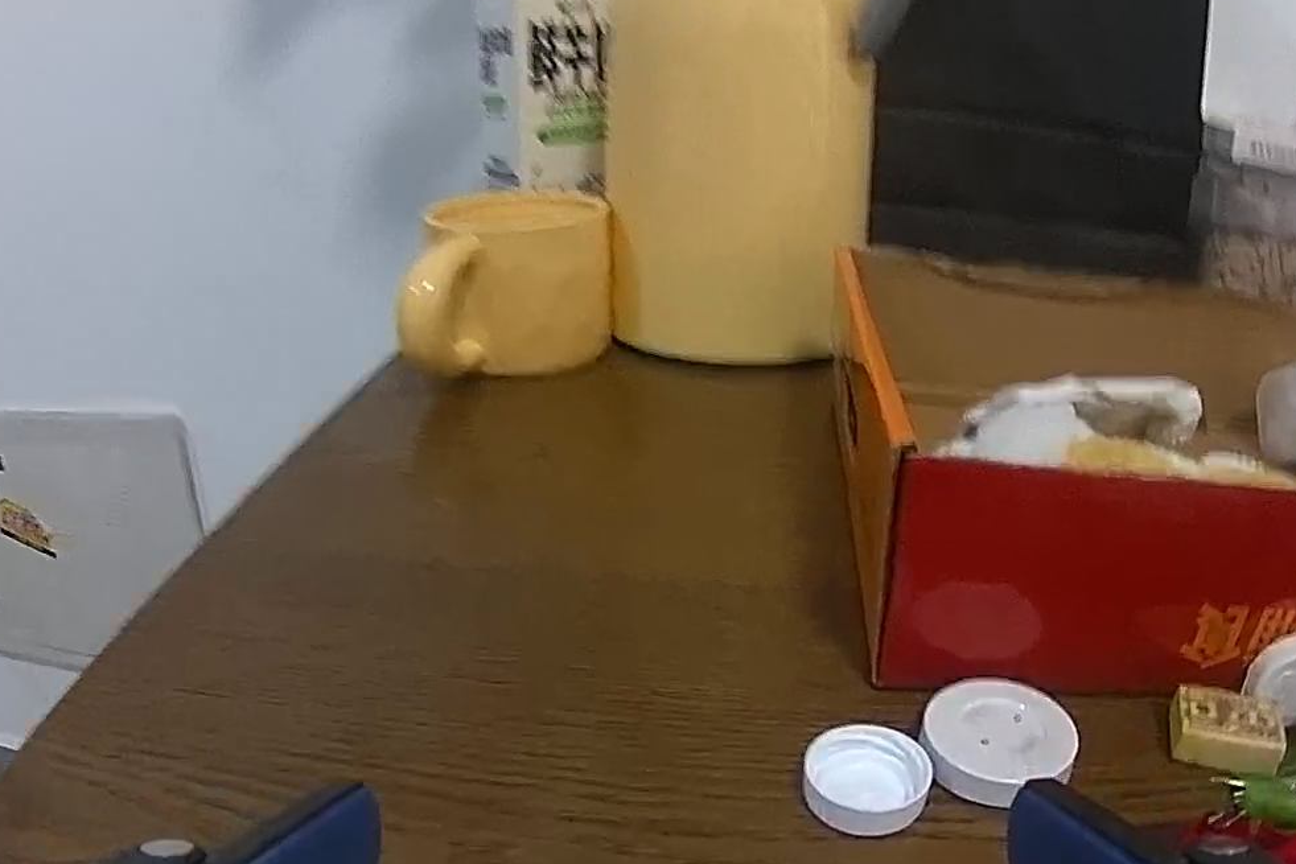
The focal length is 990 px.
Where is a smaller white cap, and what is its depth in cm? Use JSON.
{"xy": [867, 780], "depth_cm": 22.3}
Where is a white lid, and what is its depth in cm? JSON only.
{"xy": [991, 737], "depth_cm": 23.6}
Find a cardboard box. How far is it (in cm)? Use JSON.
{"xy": [1072, 583], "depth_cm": 24.2}
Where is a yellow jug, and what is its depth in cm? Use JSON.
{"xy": [749, 23], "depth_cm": 41.5}
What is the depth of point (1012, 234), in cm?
58.6
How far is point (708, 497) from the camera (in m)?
0.370
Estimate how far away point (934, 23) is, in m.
0.538
